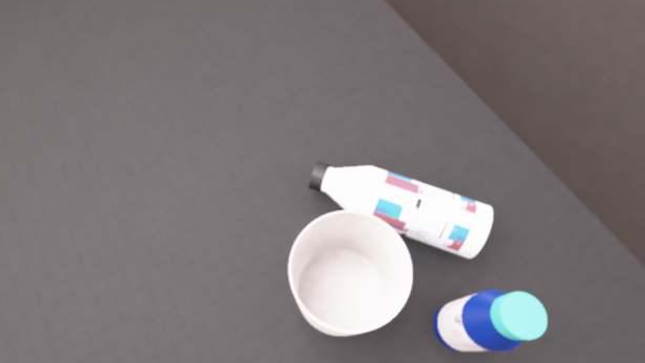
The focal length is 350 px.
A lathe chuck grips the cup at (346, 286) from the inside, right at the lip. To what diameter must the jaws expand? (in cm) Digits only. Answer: 9
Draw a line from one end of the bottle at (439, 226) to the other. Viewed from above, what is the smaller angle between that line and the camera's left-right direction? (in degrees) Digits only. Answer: 21
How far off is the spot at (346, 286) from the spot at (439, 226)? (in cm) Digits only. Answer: 11
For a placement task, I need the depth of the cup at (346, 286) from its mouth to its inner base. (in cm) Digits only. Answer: 10
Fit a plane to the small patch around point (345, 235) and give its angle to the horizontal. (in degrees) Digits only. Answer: 89
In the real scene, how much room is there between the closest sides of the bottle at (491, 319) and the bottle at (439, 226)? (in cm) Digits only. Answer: 4
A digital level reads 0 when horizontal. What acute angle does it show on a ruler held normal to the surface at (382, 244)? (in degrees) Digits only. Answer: 1
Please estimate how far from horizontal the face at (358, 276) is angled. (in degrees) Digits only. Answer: 0
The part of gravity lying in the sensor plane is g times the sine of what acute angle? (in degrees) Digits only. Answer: 27
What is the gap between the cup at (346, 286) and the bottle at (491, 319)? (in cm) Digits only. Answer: 5
